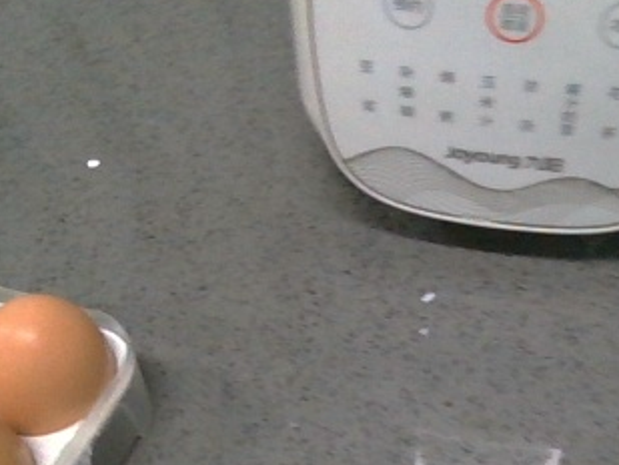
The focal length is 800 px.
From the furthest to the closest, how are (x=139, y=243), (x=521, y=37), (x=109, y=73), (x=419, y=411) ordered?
(x=109, y=73), (x=139, y=243), (x=419, y=411), (x=521, y=37)

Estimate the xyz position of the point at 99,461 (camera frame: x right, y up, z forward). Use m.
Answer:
(-0.070, -0.077, 0.272)

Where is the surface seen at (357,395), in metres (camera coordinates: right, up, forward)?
(0.018, -0.061, 0.296)

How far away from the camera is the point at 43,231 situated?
0.392 metres

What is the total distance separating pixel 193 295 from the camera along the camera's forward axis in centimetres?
34.7

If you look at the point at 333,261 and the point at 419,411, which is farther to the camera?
the point at 333,261

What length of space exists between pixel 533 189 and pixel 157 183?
0.189m

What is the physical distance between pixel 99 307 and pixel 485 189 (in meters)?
0.168

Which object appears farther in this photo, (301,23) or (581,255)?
(581,255)

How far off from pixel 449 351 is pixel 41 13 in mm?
378

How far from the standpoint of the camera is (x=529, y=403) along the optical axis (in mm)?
282

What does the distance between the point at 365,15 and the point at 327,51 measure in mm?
22

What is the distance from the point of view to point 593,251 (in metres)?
0.335

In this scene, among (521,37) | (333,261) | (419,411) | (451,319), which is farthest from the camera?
(333,261)

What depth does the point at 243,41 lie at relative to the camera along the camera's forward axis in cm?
50.0

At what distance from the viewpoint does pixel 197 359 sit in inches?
12.60

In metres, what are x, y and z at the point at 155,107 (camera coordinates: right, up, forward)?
(-0.081, 0.066, 0.459)

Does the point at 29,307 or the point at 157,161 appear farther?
the point at 157,161

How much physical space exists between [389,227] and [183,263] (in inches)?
3.62

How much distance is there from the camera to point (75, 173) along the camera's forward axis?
0.423m

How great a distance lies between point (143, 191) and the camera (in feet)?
1.327

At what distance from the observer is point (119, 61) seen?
1.639 ft

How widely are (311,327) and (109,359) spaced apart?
82 millimetres
